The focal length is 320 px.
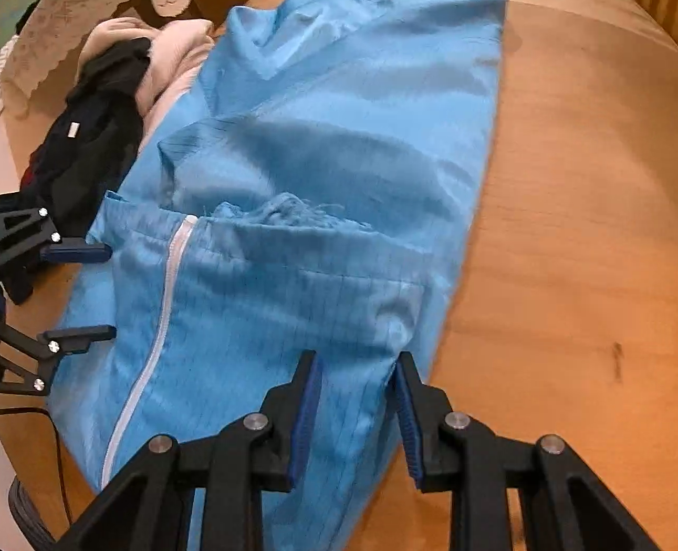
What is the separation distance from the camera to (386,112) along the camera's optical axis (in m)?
0.16

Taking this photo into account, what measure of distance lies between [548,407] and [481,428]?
2.59 inches

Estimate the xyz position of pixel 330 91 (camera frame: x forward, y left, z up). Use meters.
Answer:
(0.174, 0.007, 0.113)

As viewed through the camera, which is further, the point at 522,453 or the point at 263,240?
the point at 263,240

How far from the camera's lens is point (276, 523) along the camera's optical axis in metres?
0.10

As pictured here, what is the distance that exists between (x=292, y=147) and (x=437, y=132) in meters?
0.08

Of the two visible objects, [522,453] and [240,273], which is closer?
[522,453]

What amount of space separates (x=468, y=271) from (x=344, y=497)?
11.1cm

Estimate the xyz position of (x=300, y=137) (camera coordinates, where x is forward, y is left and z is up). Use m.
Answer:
(0.158, 0.021, 0.073)

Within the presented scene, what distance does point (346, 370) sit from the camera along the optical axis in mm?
116

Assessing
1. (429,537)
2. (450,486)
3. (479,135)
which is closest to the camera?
(450,486)

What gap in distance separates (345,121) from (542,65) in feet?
0.56

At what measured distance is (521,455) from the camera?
63 millimetres

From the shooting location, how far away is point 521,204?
142 mm

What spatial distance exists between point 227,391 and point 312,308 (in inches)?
2.09

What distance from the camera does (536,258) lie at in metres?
0.13

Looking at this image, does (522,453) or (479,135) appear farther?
(479,135)

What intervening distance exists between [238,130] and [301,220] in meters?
0.08

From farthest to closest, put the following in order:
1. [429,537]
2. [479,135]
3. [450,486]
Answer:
[479,135], [429,537], [450,486]

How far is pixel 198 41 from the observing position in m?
0.28

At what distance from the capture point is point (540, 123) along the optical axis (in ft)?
0.51

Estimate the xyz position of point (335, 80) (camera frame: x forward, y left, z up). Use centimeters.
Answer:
(17.8, 0.4, 12.4)

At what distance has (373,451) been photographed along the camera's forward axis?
0.352 feet
